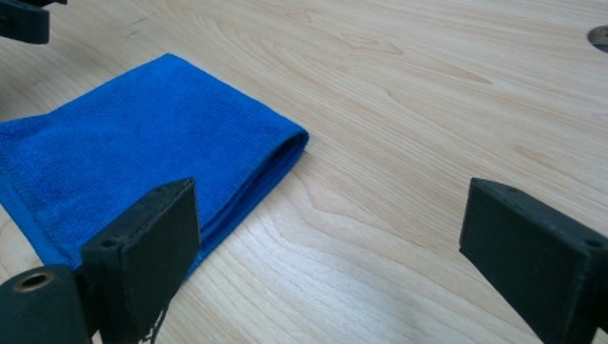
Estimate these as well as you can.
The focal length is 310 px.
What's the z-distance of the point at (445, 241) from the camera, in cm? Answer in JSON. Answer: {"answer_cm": 15.8}
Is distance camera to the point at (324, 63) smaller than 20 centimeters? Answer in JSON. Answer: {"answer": false}
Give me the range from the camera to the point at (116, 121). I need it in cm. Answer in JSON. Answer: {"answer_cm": 20.9}
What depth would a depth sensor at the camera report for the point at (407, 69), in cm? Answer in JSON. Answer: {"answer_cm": 24.5}
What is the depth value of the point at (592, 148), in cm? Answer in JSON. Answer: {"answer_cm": 18.5}
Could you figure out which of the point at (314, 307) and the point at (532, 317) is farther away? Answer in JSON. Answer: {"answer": "point at (314, 307)"}
